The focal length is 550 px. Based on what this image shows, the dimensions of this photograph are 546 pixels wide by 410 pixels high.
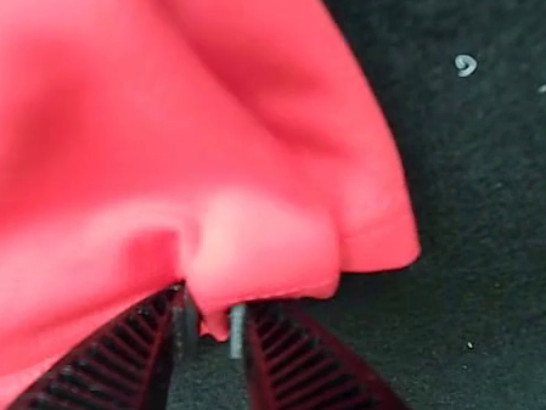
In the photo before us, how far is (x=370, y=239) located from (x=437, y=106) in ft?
0.095

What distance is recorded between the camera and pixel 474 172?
112 millimetres

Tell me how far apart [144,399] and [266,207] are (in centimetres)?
4.2

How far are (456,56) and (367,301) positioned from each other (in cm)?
5.7

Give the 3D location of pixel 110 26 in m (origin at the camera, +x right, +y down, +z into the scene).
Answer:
(-0.028, -0.030, 0.094)

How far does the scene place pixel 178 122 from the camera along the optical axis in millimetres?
103

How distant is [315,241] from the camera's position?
0.112 meters

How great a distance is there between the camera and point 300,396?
92mm

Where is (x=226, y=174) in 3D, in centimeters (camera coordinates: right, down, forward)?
(-0.9, -0.6, 10.8)

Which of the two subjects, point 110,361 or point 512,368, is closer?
point 110,361

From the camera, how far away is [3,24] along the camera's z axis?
92 mm

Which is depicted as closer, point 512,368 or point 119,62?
point 119,62

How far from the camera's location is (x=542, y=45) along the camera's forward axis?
101 mm

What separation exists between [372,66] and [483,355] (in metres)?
0.076

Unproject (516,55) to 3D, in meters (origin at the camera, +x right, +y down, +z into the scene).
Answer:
(0.043, -0.027, 0.101)

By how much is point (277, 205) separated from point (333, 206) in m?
0.011

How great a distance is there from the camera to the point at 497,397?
0.461 ft

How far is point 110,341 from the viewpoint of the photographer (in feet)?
0.337

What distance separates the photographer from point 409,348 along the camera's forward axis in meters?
0.134
